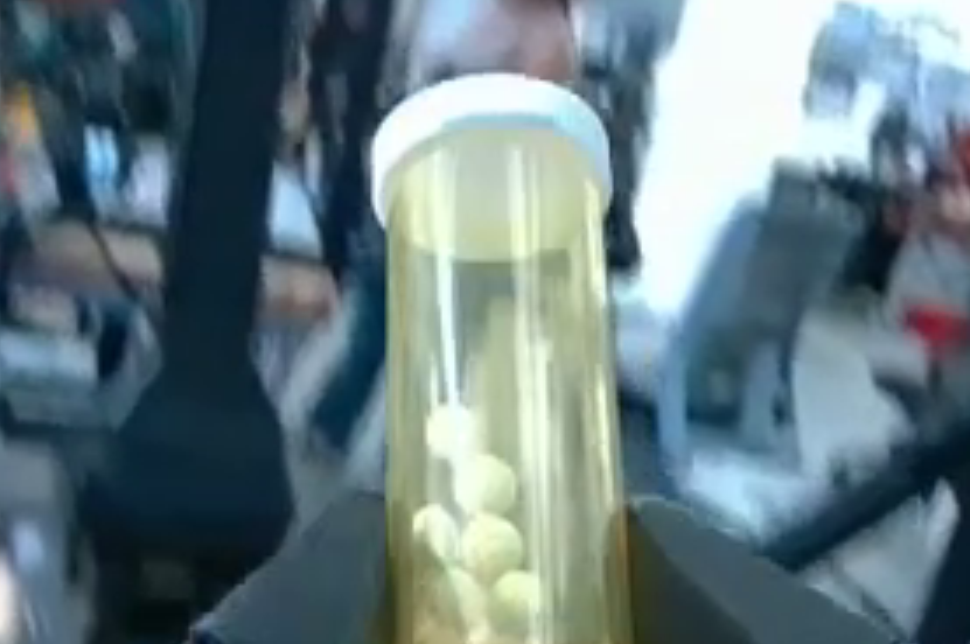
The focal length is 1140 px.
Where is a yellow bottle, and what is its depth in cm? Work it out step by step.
Location: (502, 481)
Edges: (387, 407), (615, 399)
Size in the image = √((615 − 387)² + (407 − 399)²) = 228 px
Physical size ≈ 2.2 cm
Depth = focal length × physical size ÷ size in the image = 1140 × 2.2 ÷ 228 = 11.0 cm
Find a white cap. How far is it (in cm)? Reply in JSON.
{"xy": [470, 103], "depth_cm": 12.2}
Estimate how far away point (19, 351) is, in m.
2.488
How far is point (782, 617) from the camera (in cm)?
7.9
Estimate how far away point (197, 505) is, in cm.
44.6
